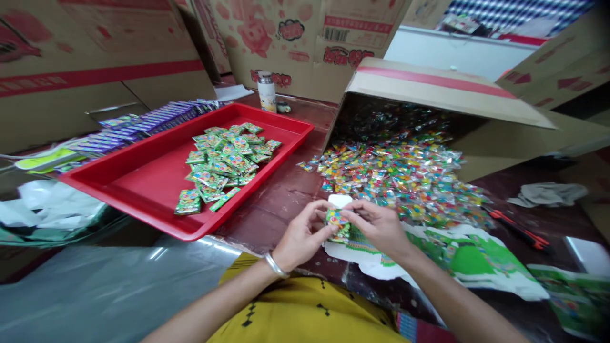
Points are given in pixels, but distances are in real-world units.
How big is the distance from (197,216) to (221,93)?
2.804ft

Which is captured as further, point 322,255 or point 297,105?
point 297,105

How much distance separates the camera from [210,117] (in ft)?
1.897

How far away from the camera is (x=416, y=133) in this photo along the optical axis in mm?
509

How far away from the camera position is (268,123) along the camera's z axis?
604 millimetres

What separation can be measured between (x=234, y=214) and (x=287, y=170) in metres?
0.226

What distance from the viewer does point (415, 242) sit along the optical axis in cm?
34.2

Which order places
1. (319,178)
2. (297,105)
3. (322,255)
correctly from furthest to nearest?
(297,105)
(319,178)
(322,255)

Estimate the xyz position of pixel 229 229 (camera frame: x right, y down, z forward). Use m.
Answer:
(-0.187, 0.185, 0.354)

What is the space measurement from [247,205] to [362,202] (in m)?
0.292

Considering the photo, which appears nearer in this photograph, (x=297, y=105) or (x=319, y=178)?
(x=319, y=178)

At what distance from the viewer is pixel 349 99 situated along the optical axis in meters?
0.618

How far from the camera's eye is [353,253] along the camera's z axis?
0.331 metres

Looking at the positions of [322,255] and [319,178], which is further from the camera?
[319,178]

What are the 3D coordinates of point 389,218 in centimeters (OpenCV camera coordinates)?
(12.6, 10.0, 23.4)

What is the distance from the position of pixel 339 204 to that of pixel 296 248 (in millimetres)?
121

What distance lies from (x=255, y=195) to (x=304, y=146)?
31.1cm

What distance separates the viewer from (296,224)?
0.820 ft

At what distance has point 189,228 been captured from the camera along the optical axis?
13.25 inches

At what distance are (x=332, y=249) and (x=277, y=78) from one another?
1.043 metres

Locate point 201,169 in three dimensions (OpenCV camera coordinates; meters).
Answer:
(-0.267, -0.003, 0.372)

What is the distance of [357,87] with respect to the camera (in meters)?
0.287

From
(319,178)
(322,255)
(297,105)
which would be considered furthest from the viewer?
(297,105)
